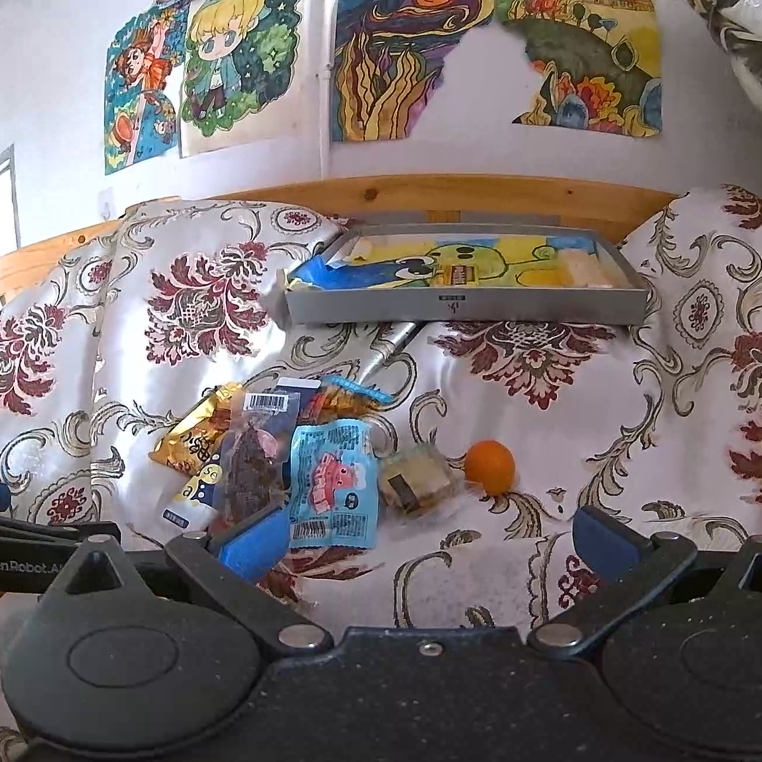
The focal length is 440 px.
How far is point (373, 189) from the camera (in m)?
0.574
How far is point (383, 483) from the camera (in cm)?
27.5
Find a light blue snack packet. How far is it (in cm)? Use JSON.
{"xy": [333, 503], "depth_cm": 26.2}
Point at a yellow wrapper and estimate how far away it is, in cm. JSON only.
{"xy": [186, 448], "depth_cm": 29.7}
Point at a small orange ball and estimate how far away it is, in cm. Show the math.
Position in the image: (489, 461)
Opposite edges: (468, 450), (514, 483)
Span in the image = √((514 − 468)² + (483 − 450)²) = 57 px
Real span ≈ 3.7 cm
Depth = focal length × real span / span in the image = 440 × 3.7 / 57 = 28.6 cm
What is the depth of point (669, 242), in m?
0.420
